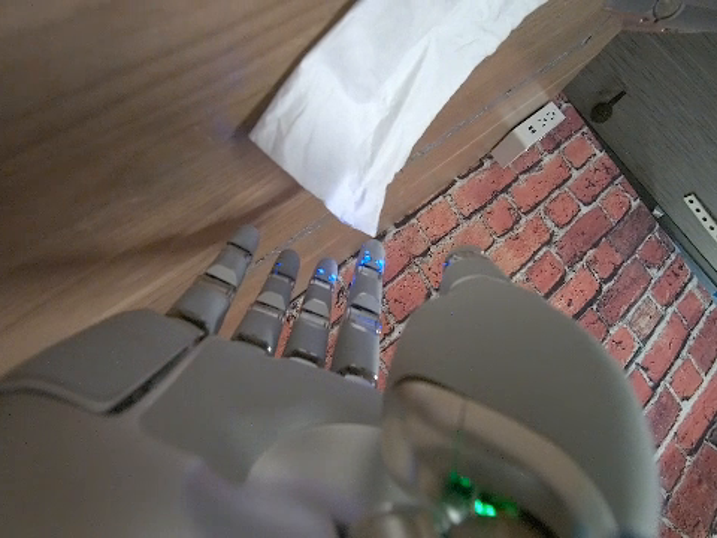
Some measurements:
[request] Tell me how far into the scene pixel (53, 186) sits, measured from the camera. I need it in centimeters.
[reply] 9.0 cm.
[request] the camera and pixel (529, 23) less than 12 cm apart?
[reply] No.
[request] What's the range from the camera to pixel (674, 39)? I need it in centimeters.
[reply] 147.2 cm.
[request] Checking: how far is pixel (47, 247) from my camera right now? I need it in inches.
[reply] 4.1 in.
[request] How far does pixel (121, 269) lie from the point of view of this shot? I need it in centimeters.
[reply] 14.4 cm.
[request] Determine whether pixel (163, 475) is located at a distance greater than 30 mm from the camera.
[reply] Yes.
